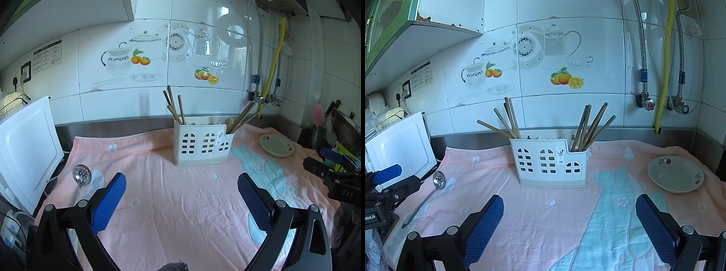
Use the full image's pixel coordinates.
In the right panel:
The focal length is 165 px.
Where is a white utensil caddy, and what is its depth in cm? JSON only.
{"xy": [550, 163], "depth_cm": 40.6}
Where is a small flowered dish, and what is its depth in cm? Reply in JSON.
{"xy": [675, 173], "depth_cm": 42.9}
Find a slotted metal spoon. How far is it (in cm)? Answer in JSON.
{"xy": [439, 179], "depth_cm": 41.9}
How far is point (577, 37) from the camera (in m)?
0.405
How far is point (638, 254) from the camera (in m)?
0.242
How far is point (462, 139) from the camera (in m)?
0.550
